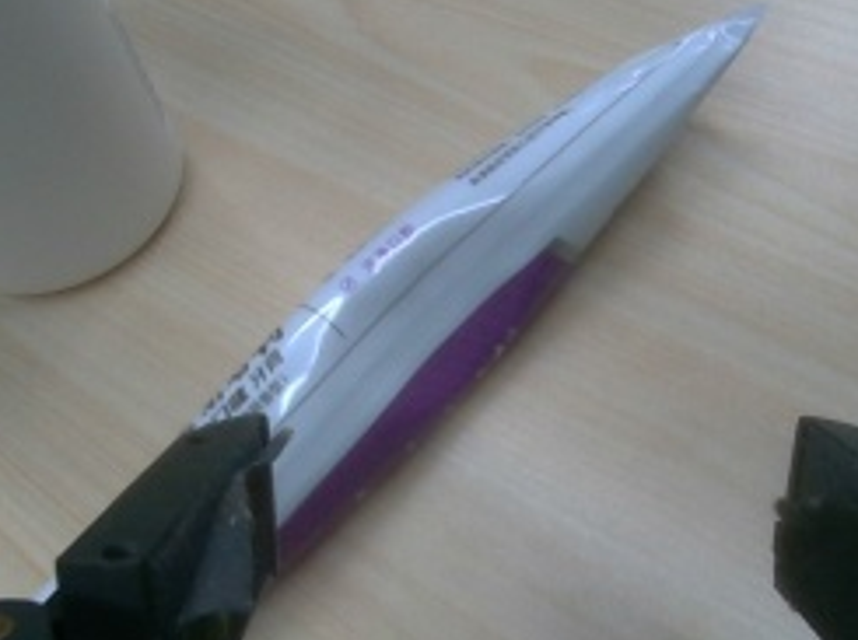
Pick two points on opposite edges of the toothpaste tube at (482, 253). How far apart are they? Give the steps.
True size ~ 3.4 cm
Opposite edges: (426, 197), (538, 308)
Size in pixels = sqrt((538 - 426)**2 + (308 - 197)**2) = 158 px
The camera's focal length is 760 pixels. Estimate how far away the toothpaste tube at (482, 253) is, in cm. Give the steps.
Distance = focal length * true size / size in pixels = 760 * 3.4 / 158 = 16.4 cm
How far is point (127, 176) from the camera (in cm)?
18.8
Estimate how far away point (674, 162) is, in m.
0.20
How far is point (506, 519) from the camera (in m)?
0.16
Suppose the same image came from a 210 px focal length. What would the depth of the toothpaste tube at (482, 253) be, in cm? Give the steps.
Distance = focal length * true size / size in pixels = 210 * 3.4 / 158 = 4.5 cm
